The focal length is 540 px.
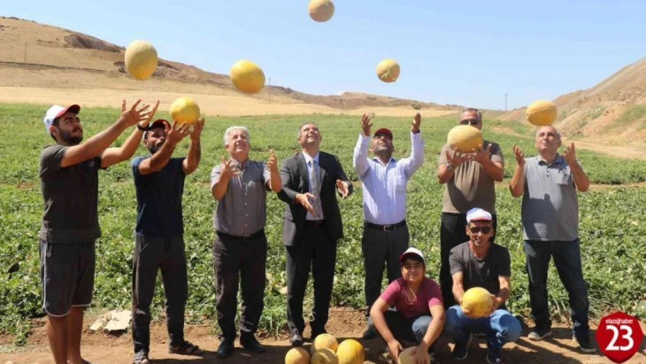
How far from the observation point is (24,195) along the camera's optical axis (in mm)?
11609

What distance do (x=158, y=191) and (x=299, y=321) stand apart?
6.16ft

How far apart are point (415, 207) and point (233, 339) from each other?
279 inches

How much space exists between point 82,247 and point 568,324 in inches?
192

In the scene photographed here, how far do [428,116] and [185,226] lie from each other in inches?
2456

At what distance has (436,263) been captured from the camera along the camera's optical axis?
713cm

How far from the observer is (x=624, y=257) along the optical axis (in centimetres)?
741

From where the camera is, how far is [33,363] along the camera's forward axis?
4648 millimetres

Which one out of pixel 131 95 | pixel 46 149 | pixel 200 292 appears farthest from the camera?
pixel 131 95

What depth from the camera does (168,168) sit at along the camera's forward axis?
189 inches

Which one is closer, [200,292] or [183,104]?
[183,104]

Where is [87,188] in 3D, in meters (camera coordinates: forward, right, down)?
(4.30, -1.88, 0.05)

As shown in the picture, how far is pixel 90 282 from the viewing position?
4488 mm

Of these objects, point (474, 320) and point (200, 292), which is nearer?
point (474, 320)

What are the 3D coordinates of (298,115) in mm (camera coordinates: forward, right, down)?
(50812, -2331, -6307)

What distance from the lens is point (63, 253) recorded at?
423cm

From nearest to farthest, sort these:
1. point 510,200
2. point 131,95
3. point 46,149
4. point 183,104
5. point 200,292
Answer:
point 46,149 → point 183,104 → point 200,292 → point 510,200 → point 131,95

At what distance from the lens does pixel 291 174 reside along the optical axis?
5.25m

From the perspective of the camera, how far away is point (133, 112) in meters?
3.90

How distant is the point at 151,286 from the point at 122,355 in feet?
2.65

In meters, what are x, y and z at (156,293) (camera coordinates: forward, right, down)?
(6.24, -1.93, 1.29)

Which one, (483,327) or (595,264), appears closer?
(483,327)

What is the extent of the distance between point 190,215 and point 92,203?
224 inches
